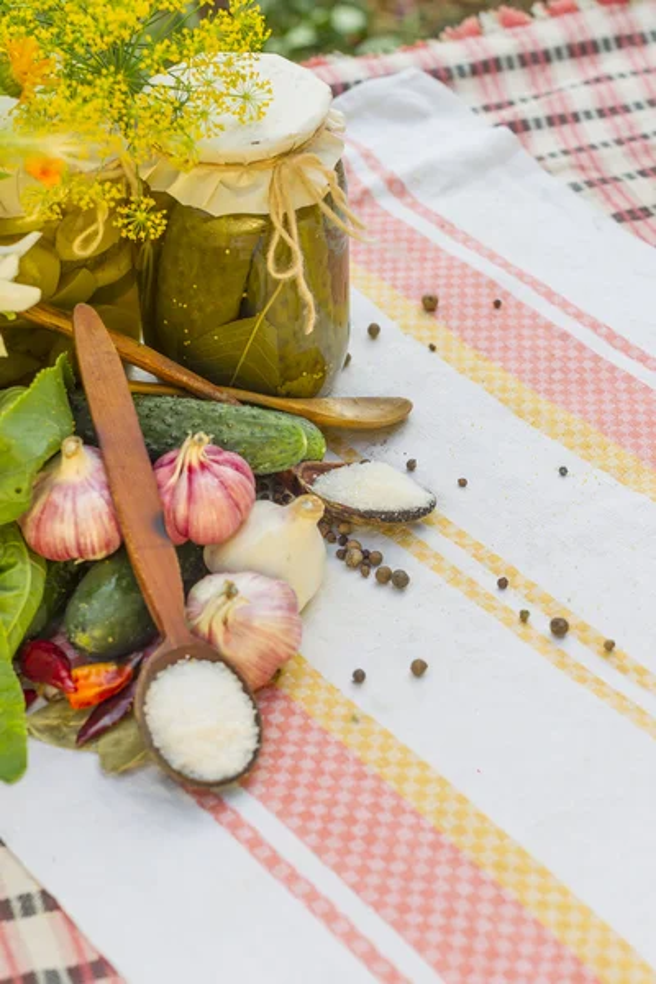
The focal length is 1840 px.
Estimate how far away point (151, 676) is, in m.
0.688
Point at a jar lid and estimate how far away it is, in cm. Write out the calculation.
Position in the image: (277, 118)
Edge pixels: (199, 163), (320, 79)
Apparent span = √((320 - 199)² + (163 - 79)²) = 147 px
Real span ≈ 6.0 cm
Distance from the camera = focal length · real span / apparent span = 1840 · 6.0 / 147 = 75.1 cm
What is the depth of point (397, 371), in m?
0.883
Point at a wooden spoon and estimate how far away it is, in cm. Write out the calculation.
Position in the image: (140, 520)
Edge pixels: (81, 304), (209, 786)
Apparent span = √((209 - 81)² + (786 - 304)²) = 499 px
Real span ≈ 19.6 cm
Distance from the camera = focal length · real span / apparent span = 1840 · 19.6 / 499 = 72.3 cm
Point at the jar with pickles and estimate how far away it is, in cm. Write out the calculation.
Position in the image: (259, 248)
Edge pixels: (243, 386), (282, 61)
Apparent span = √((282 - 243)² + (386 - 61)²) = 327 px
Real span ≈ 13.8 cm
Distance from the camera = focal length · real span / apparent span = 1840 · 13.8 / 327 = 77.7 cm
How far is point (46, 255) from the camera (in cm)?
76.1
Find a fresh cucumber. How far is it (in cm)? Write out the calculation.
Position in the image: (218, 423)
Edge pixels: (71, 404), (317, 443)
Apparent span = √((317 - 71)² + (443 - 404)²) = 249 px
Real span ≈ 10.3 cm
Distance from the camera = focal length · real span / apparent span = 1840 · 10.3 / 249 = 76.1 cm
